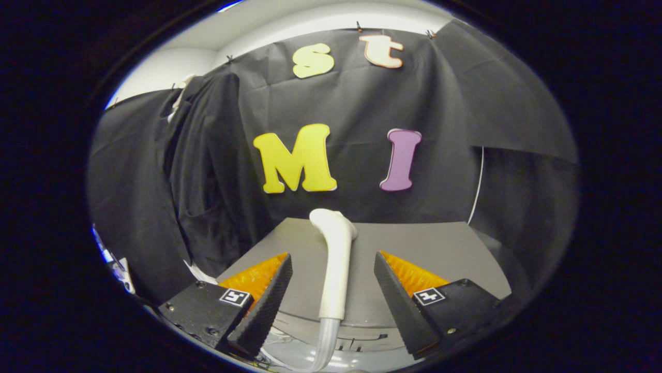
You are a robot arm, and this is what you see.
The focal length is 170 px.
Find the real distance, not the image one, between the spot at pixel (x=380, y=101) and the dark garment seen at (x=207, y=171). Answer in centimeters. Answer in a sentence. The distance separating the spot at pixel (x=380, y=101) and the dark garment seen at (x=207, y=171) is roughly 66.5 cm.
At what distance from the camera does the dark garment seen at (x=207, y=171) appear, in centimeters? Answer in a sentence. The range from the camera to the dark garment seen at (x=207, y=171) is 27.2 cm.
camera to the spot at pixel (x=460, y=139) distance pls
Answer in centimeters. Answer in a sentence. Along the camera's viewing axis, the spot at pixel (x=460, y=139) is 53.8 cm out.
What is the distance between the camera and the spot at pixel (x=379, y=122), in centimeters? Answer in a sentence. The spot at pixel (x=379, y=122) is at a depth of 61.5 cm.
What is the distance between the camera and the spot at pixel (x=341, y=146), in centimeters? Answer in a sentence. From the lens, the spot at pixel (x=341, y=146) is about 67.5 cm away.
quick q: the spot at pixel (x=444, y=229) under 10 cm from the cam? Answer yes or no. No
